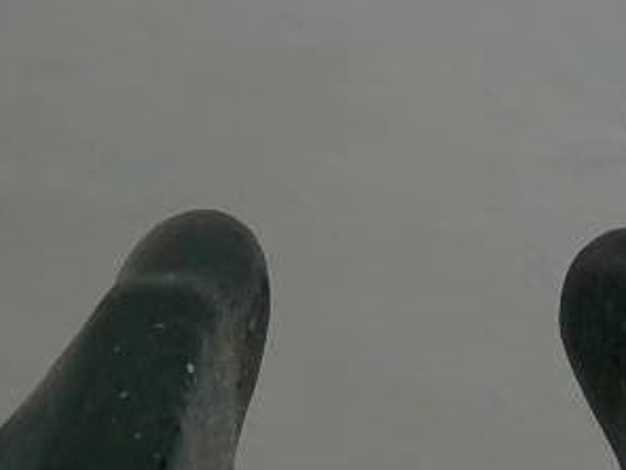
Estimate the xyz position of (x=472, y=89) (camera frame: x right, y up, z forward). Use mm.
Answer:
(65, 59, 344)

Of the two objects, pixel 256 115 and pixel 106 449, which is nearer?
pixel 106 449

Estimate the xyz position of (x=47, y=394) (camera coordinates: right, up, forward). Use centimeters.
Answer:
(-2.0, -1.2, 6.7)

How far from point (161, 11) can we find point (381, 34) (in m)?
0.097

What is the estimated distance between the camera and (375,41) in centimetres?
34.5

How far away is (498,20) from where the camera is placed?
0.325 meters

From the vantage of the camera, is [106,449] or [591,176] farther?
[591,176]

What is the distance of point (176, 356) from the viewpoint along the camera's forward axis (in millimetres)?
68

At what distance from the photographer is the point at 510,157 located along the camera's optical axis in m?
0.356

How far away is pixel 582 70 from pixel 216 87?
15.6 centimetres

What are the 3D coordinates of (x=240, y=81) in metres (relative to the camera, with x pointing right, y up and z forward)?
(-0.032, 0.067, 0.375)

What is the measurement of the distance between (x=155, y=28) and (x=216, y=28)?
3.0 centimetres

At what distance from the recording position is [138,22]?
0.375 m

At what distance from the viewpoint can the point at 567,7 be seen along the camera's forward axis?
1.029ft

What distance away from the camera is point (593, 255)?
3.93 inches

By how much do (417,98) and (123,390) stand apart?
0.991 feet

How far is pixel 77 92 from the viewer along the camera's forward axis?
407 millimetres

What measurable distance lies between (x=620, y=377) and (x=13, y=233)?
0.430m

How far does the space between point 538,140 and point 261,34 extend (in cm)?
12.3

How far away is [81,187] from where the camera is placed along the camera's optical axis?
43.9cm
